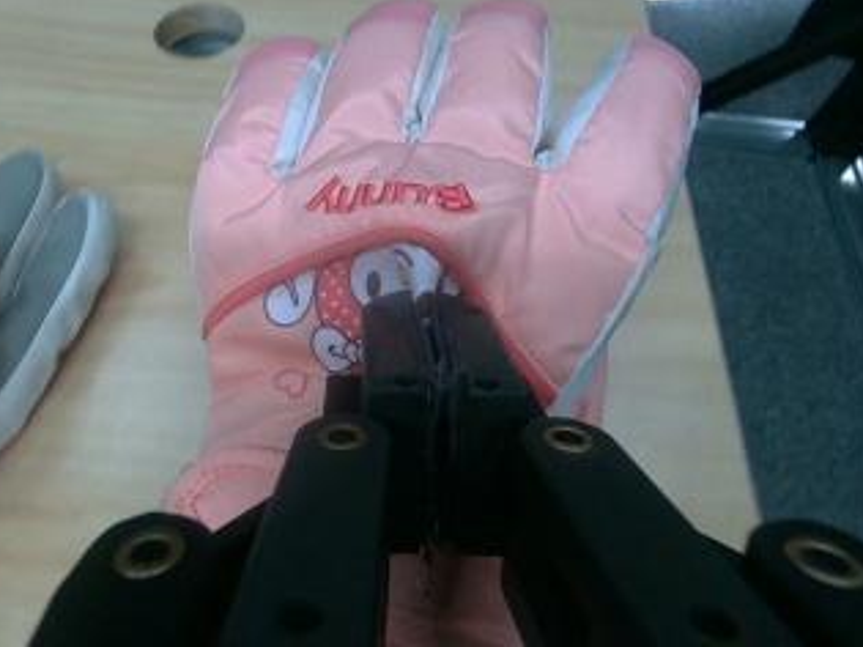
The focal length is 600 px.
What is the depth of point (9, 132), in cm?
28.9
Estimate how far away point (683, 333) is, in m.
0.234
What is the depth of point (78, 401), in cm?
21.9
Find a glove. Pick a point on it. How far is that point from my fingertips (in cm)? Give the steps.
Where the fingertips would meet: pixel (407, 352), depth ~ 11.2 cm
Glove: pixel (395, 179), depth ~ 13.8 cm
Ahead = object depth - fingertip depth = 13.8 - 11.2 = 2.6 cm
Right of the fingertips ~ -0.1 cm
Down from the fingertips ~ -3.8 cm
Total distance = sqrt(ahead**2 + right**2 + down**2) = sqrt(2.6**2 + (-0.1)**2 + (-3.8)**2) = 4.6 cm
